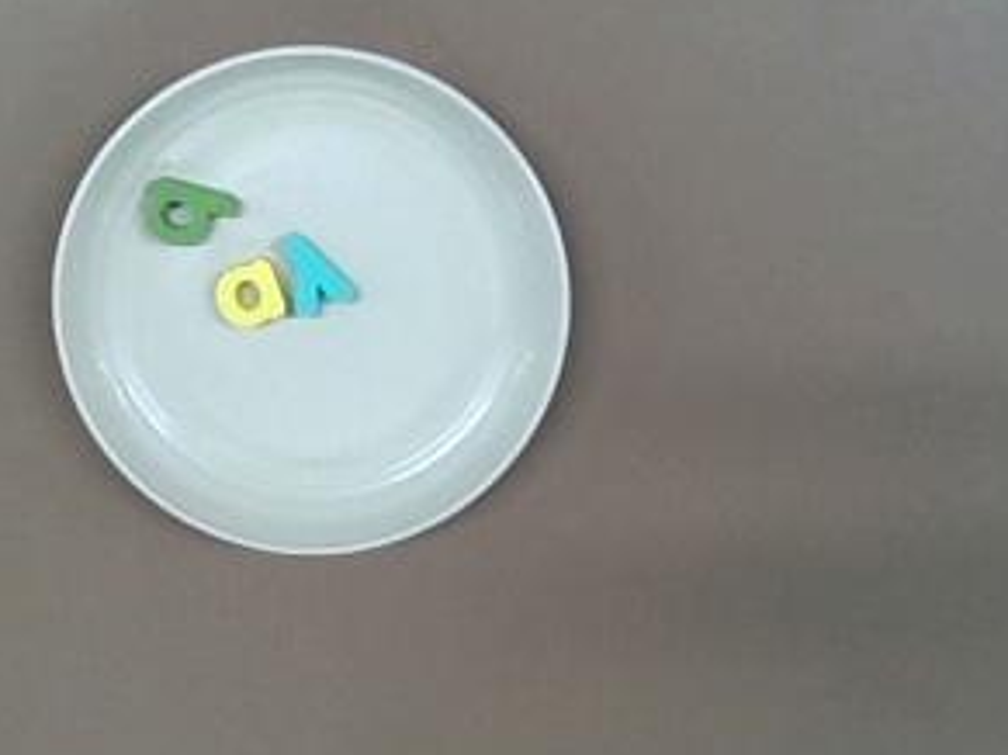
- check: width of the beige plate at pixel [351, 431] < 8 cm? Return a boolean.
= false
